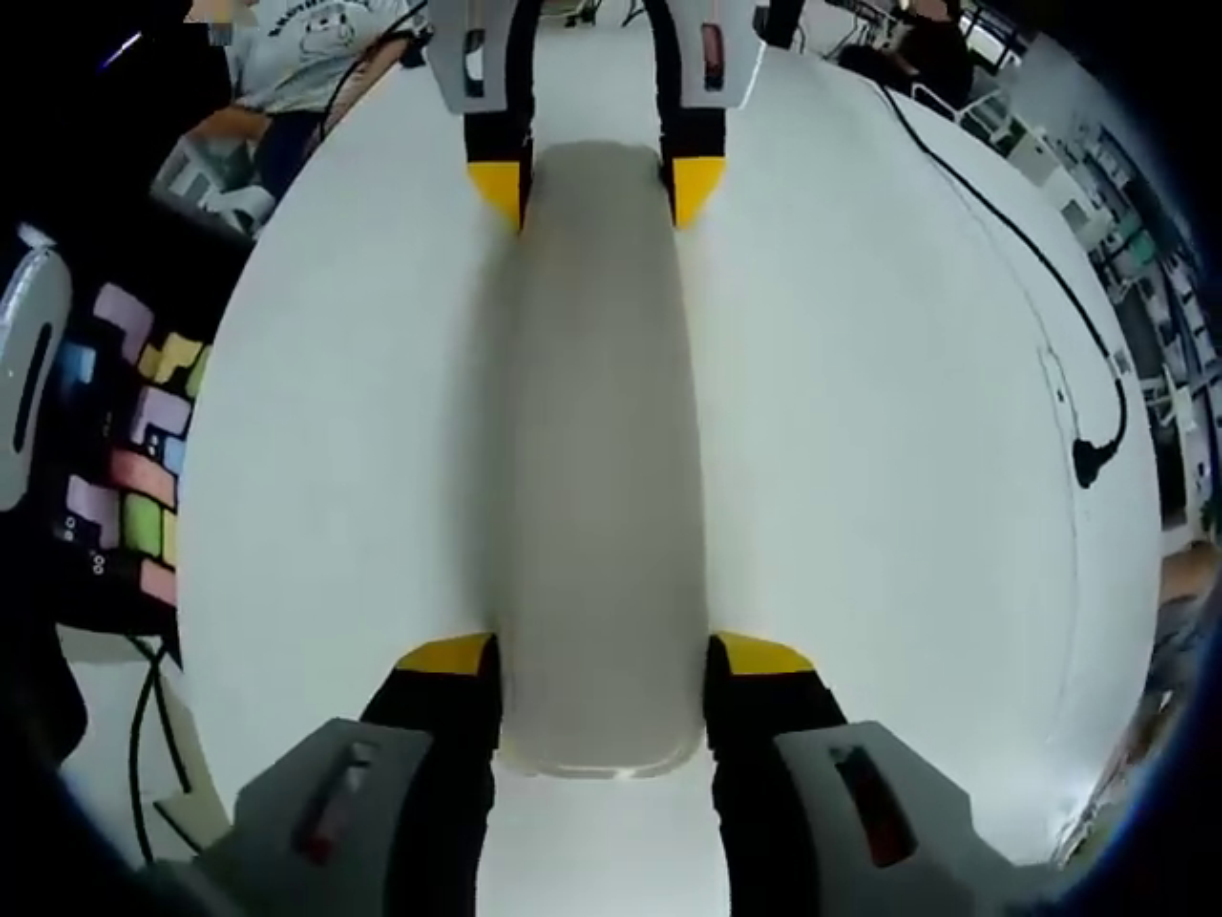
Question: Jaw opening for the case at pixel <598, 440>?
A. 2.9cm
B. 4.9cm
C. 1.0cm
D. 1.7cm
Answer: B.

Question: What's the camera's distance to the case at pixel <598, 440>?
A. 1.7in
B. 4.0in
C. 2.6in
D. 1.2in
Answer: B.

